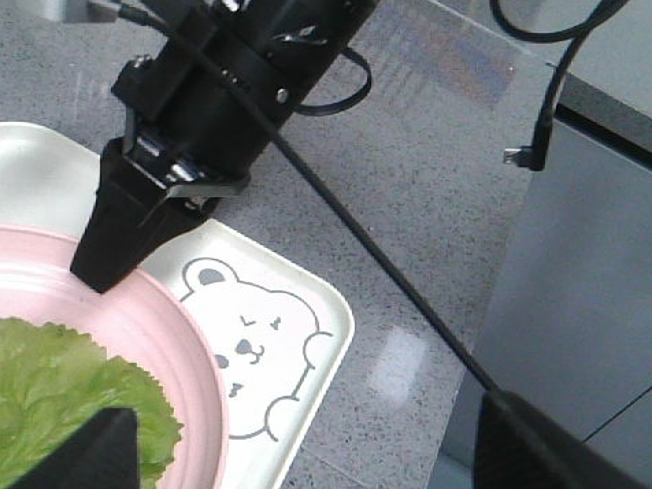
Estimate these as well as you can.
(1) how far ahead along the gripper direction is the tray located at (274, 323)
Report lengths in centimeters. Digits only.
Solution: 26
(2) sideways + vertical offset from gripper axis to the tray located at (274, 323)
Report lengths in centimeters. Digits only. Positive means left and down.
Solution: (1, 10)
